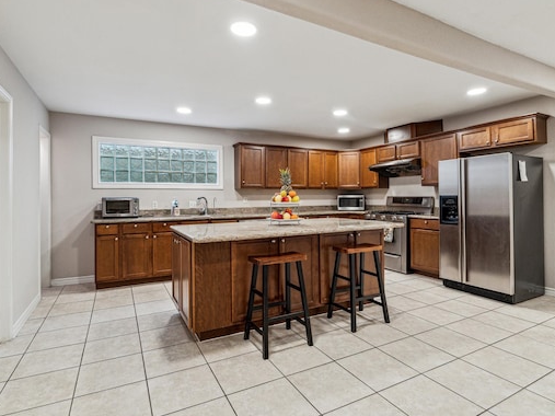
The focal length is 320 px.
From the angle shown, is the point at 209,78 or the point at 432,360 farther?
the point at 209,78

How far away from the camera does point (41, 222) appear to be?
4237 mm

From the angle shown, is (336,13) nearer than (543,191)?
Yes

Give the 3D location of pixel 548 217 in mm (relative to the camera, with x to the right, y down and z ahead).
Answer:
(3404, 113, 4005)

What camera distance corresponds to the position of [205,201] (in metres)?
5.52

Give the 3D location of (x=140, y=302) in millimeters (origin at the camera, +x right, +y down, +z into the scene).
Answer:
(-1661, 1145, 3825)

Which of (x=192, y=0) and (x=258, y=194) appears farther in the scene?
(x=258, y=194)

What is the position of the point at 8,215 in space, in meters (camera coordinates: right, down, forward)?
(-2.31, 0.06, 2.68)

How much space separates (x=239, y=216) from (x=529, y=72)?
13.6 feet

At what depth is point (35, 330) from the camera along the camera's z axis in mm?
2973

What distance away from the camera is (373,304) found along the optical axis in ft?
12.1

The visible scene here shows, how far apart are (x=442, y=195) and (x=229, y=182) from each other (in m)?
3.48

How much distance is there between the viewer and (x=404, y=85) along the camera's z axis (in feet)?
11.9

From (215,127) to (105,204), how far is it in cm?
222

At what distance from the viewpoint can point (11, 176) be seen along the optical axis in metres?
2.71

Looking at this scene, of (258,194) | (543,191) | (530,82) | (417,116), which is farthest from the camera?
(258,194)

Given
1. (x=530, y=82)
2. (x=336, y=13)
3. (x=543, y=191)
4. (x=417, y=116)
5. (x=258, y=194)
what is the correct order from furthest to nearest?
(x=258, y=194) → (x=417, y=116) → (x=543, y=191) → (x=530, y=82) → (x=336, y=13)

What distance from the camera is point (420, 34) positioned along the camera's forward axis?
7.22ft

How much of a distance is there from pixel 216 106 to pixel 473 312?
13.1 feet

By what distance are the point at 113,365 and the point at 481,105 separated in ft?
17.3

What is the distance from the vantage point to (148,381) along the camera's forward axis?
2.15m

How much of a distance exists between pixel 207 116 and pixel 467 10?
142 inches

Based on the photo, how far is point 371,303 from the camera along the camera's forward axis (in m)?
3.72
